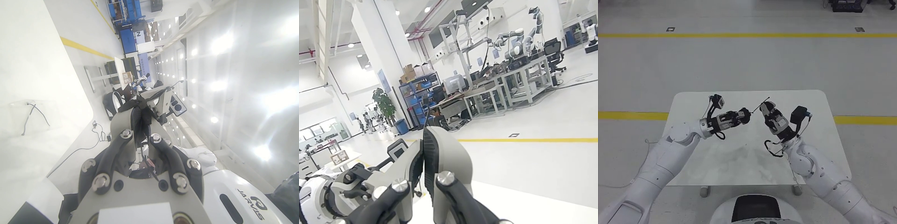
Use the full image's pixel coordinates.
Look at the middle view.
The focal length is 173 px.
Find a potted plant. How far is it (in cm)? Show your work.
Position in the image: (382, 98)
Edge pixels: (376, 89), (394, 122)
Apparent size = sqrt((394 - 376)**2 + (122 - 89)**2) = 38 px
True size ~ 117.5 cm
Distance from the camera = focal length * true size / apparent size = 173 * 117.5 / 38 = 534.9 cm
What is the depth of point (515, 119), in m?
3.119
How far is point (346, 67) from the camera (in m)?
6.561
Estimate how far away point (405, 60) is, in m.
4.566
